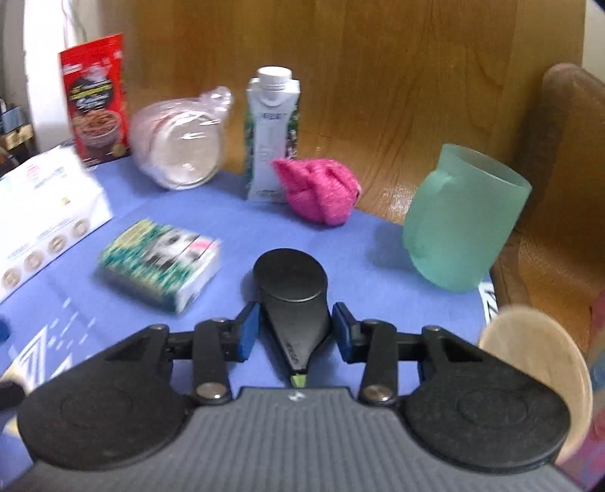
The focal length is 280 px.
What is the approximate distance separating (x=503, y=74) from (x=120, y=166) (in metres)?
0.482

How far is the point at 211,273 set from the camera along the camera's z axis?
185 millimetres

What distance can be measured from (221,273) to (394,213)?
0.187 meters

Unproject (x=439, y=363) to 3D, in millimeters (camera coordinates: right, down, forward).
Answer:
(42, 35, 67)

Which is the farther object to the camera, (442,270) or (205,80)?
(205,80)

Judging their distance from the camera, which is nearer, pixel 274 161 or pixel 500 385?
pixel 500 385

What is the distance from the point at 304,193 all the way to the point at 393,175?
0.128m

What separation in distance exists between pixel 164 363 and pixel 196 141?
10.12 inches

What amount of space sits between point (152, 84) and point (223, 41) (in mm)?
174

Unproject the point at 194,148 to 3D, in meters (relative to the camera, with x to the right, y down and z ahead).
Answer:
(-0.106, -0.101, 0.278)

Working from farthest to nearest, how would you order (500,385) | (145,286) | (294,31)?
(294,31) > (145,286) > (500,385)

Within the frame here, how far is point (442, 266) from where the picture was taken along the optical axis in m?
0.200

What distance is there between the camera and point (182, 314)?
6.42 inches

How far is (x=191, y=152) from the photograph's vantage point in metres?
0.277

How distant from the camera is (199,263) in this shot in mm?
170

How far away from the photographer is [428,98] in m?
0.249

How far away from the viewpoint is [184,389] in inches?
4.53

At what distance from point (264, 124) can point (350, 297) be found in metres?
0.167

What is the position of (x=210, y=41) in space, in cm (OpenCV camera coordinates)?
(-11.9, -28.7, 31.4)

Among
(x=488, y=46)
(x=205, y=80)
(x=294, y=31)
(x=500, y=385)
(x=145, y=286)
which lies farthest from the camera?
(x=205, y=80)

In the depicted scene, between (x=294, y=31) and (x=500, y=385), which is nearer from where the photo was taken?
(x=500, y=385)

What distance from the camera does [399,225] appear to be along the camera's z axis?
26.6 cm

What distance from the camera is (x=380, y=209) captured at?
11.43 inches
